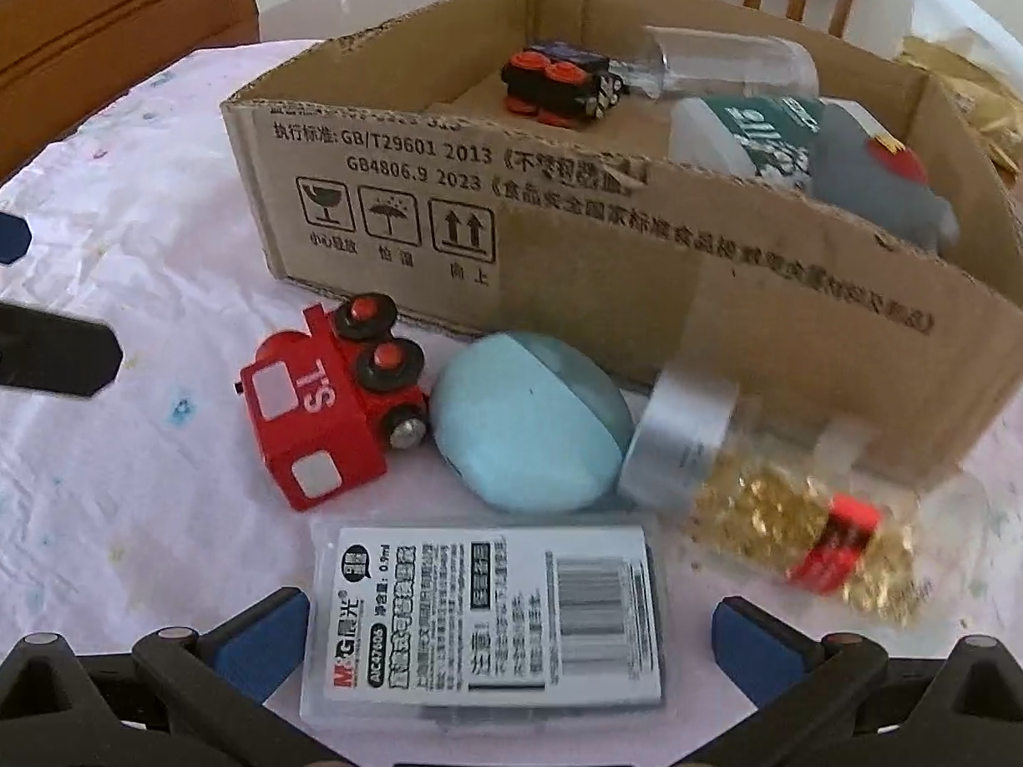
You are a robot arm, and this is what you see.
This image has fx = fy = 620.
What's the minimum gripper opening that fits around the red toy car located at 332,395? No need to be exact. Tell me briefly.
Just about 5 centimeters.
Report the point-to-point distance between the red toy car located at 332,395 and the cardboard box located at 383,161. No need to be exact. Tell me briefly.
Approximately 7 centimeters.
